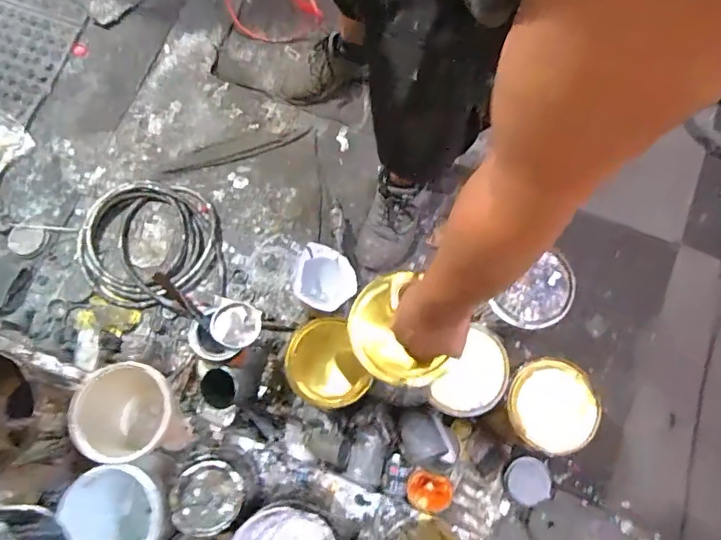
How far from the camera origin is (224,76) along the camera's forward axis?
1319 mm

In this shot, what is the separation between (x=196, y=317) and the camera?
39.43 inches

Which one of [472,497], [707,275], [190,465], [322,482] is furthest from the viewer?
[707,275]

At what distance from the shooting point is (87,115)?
1.29 meters

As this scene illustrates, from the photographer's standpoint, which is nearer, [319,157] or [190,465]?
[190,465]

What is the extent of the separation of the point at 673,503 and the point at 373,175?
3.214 feet

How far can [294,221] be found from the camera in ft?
4.00

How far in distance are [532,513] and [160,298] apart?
3.077 feet

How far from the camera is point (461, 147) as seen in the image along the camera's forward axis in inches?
26.39

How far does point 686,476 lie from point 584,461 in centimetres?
22.3

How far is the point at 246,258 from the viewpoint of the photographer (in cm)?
119.3

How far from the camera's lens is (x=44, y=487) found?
1.678ft

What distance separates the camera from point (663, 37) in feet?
0.66

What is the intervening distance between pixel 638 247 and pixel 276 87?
980 mm

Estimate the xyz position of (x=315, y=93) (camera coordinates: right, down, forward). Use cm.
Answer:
(-11.7, -44.0, 126.5)

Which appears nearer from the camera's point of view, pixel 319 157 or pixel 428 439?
pixel 428 439

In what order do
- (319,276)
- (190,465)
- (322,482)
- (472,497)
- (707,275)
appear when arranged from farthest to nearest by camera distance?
(707,275) → (472,497) → (319,276) → (322,482) → (190,465)

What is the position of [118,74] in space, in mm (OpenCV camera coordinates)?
(-658, -530, 1332)

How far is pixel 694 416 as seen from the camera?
1.17 meters

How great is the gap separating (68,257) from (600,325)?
4.182ft

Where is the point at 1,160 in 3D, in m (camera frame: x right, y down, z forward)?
(-0.923, -0.282, 1.240)

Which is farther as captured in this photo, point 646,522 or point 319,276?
point 646,522

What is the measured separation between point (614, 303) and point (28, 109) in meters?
1.54
